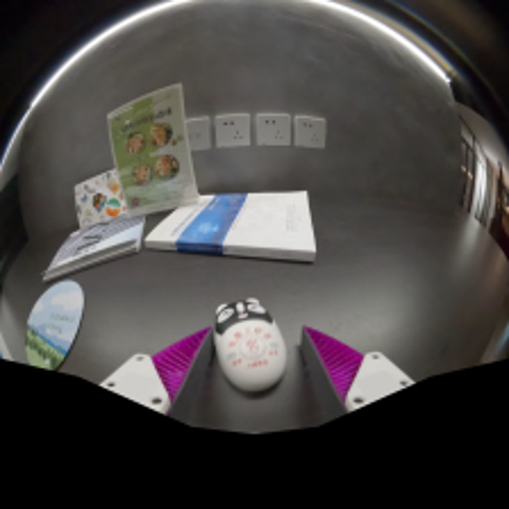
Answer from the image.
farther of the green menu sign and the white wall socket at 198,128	The white wall socket.
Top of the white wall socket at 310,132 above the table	0.230m.
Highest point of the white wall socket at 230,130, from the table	0.232m.
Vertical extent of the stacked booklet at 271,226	0.033m.
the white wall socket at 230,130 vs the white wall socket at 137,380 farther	The white wall socket at 230,130.
